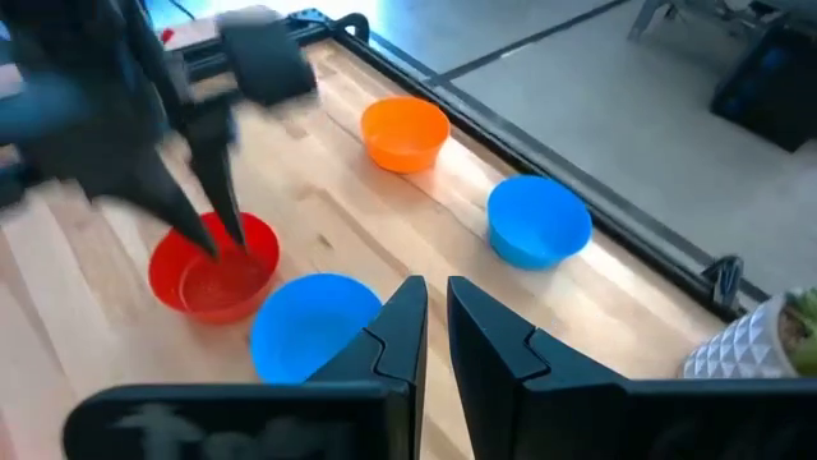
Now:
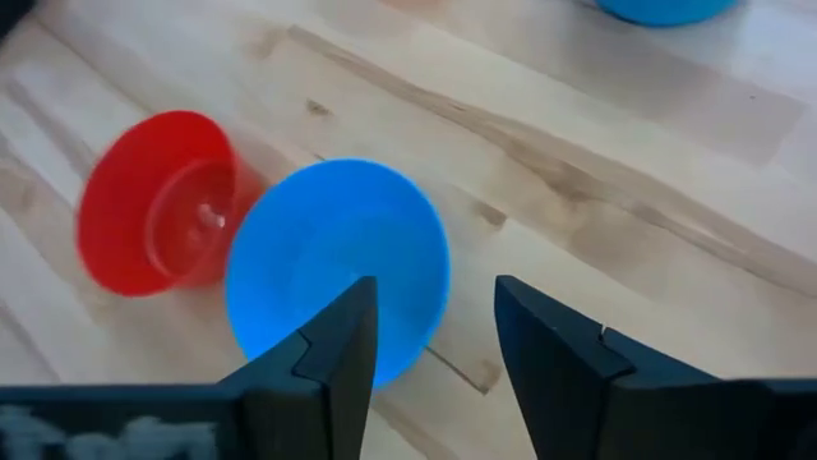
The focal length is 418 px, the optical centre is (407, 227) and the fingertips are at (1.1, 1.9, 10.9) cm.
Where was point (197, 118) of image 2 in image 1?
[258, 220]
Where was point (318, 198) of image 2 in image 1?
[319, 294]
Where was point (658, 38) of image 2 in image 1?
[515, 273]
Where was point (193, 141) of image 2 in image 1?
[251, 232]
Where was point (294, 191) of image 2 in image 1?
[310, 285]
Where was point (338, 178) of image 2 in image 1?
[335, 286]
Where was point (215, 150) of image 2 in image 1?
[262, 242]
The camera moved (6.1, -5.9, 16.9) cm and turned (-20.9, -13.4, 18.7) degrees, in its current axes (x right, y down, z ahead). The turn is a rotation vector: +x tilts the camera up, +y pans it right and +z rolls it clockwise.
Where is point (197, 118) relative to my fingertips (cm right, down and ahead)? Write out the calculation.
In image 1: (258, 220)
Lens distortion: small
With the camera's turn undone = (258, 220) rotated by (20.9, 13.4, -18.7) degrees = (336, 101)
Disparity in x = 336 - 197 = 139 px
Pixels from centre = 336 - 407 = -71 px
Depth = (focal length · move right - pixels from centre · move ahead) / disparity = (418 · 6.1 - (-71) · 16.9) / 139 = (2549.8 - (-1199.9)) / 139 = 3749.7 / 139 = 27.0 cm
Right of the camera = (x - centre x) · depth / focal length = (197 - 407) · 27.0 / 418 = -13.6 cm
Down from the camera = (y - centre y) · depth / focal length = (118 - 227) · 27.0 / 418 = -7.0 cm
Offset = (right, down, depth) - fingertips = (-13.6, -7.0, 27.0) - (1.1, 1.9, 10.9) = (-14.7, -8.9, 16.1) cm
Would closing now pinch that exact spot? no
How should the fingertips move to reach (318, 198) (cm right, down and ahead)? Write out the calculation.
In image 1: (319, 294)
Lens distortion: small
With the camera's turn undone = (319, 294) rotated by (20.9, 13.4, -18.7) degrees = (418, 150)
Disparity in x = 418 - 318 = 100 px
Pixels from centre = 418 - 407 = 11 px
Depth = (focal length · move right - pixels from centre · move ahead) / disparity = (418 · 6.1 - 11 · 16.9) / 100 = (2549.8 - 185.9) / 100 = 2363.9 / 100 = 23.6 cm
Right of the camera = (x - centre x) · depth / focal length = (318 - 407) · 23.6 / 418 = -5.0 cm
Down from the camera = (y - centre y) · depth / focal length = (198 - 227) · 23.6 / 418 = -1.6 cm
Offset = (right, down, depth) - fingertips = (-5.0, -1.6, 23.6) - (1.1, 1.9, 10.9) = (-6.1, -3.5, 12.7) cm
Would closing now pinch that exact spot? no
